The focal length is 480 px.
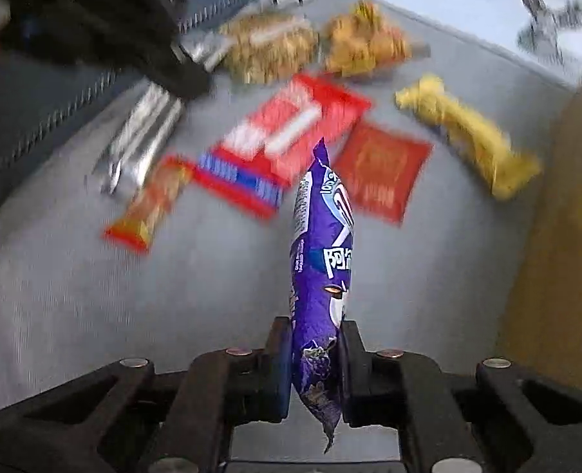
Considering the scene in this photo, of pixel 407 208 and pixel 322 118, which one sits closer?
pixel 407 208

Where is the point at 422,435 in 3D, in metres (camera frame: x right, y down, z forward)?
(0.019, 0.029, 0.065)

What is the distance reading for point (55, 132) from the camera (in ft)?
0.903

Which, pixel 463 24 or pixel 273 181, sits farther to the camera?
pixel 463 24

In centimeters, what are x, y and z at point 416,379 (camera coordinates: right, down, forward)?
(2.4, 2.7, 8.7)

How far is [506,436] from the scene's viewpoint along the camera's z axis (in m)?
0.069

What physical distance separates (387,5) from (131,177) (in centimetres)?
32.7

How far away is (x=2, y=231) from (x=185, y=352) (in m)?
0.131

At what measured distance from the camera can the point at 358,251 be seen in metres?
0.266

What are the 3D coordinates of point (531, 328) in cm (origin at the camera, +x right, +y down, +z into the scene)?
(10.2, 4.0, 18.5)

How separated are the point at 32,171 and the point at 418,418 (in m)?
0.277

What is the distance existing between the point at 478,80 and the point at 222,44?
0.716 feet

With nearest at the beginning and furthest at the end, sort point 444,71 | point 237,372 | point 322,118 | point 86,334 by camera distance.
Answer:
point 237,372 < point 86,334 < point 322,118 < point 444,71

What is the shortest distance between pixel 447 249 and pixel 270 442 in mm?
149

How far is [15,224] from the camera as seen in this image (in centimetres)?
24.7

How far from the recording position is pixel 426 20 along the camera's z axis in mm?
434

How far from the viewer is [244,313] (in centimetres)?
23.7

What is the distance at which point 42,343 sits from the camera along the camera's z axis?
0.704 feet

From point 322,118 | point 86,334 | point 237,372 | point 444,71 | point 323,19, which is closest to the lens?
point 237,372

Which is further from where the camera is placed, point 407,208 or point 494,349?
point 407,208

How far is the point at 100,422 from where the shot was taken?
6.6 cm

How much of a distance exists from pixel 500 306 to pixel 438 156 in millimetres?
116

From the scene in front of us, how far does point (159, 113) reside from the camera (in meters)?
0.315
